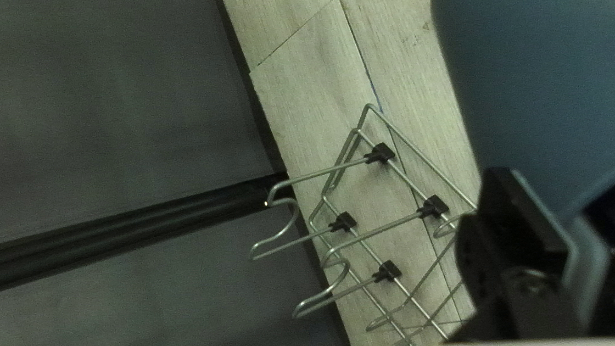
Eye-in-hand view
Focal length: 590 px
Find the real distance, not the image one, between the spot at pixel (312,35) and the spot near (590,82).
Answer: 44.9 centimeters.
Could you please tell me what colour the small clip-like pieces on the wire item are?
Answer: Black
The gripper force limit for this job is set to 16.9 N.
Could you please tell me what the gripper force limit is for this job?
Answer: 16.9 N
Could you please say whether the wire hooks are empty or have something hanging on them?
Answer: Empty
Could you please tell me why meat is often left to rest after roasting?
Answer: Resting helps the meat keep more of its juices when it is cut.
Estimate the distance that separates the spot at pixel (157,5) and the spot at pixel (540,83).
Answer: 60.8 centimeters.
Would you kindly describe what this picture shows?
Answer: A silver wire rack or hanger with curved hooks and small black fittings lies on a pale wood-look surface, next to a dark grey area crossed by a black bar, with a blurry blue object at the upper right.
